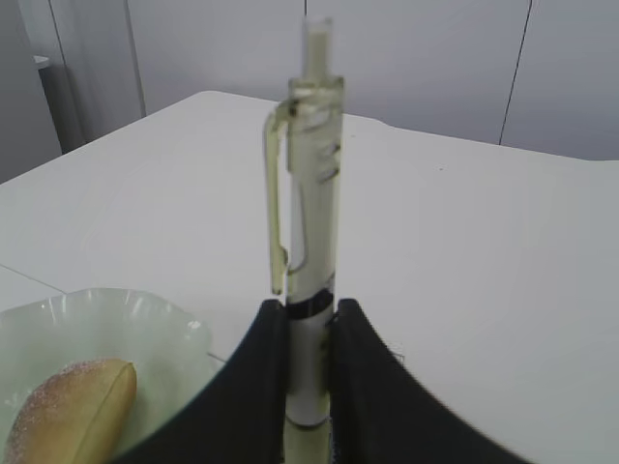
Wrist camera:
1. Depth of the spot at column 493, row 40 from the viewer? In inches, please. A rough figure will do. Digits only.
32
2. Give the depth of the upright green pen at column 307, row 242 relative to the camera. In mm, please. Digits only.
101
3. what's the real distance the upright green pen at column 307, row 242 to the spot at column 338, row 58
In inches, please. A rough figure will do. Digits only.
35
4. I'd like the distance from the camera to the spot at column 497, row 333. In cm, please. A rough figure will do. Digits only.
44
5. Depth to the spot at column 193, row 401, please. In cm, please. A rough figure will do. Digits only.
8
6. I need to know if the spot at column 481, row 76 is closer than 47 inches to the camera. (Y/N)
Y
